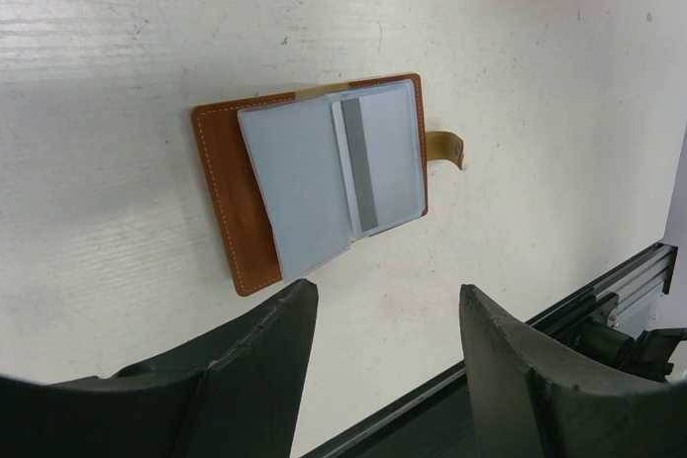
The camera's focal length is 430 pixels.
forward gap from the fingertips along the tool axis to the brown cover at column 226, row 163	3.6 in
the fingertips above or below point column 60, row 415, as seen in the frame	above
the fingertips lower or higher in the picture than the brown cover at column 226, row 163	lower
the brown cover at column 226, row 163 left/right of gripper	left
